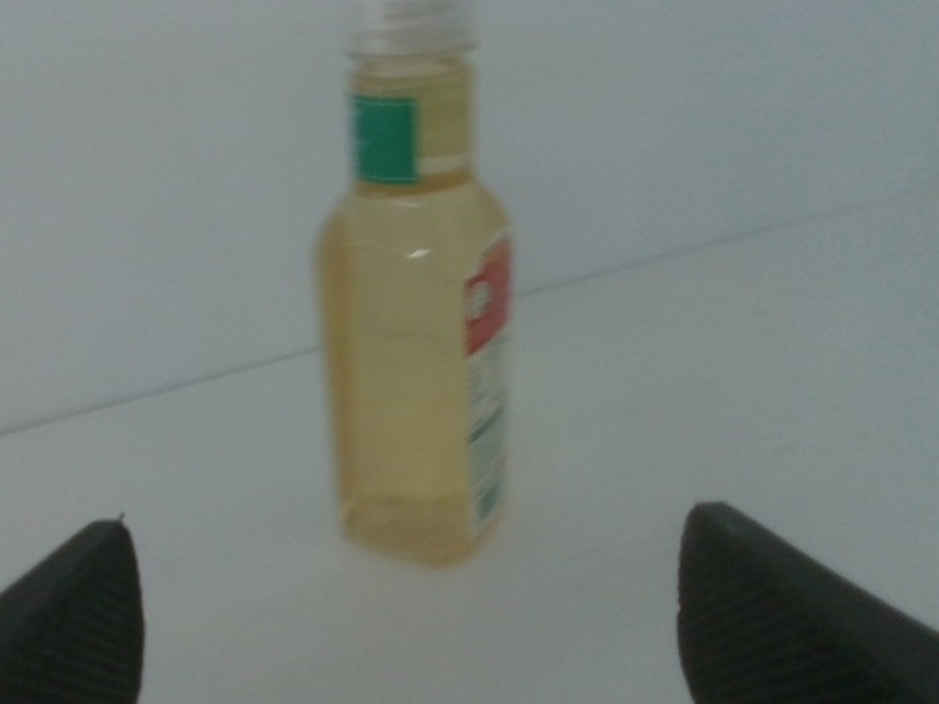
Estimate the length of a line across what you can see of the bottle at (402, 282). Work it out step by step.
Actual size ≈ 6.6 cm
Edge pixels: (319, 282), (511, 282)
Size in pixels = 511 - 319 = 192 px
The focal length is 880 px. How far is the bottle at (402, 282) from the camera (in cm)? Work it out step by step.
Distance from the camera = focal length * actual size / size in pixels = 880 * 6.6 / 192 = 30.2 cm
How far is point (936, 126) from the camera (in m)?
0.622
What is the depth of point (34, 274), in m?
0.421
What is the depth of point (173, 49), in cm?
40.0
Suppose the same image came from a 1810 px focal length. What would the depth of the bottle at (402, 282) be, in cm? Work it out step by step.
Distance from the camera = focal length * actual size / size in pixels = 1810 * 6.6 / 192 = 62.2 cm
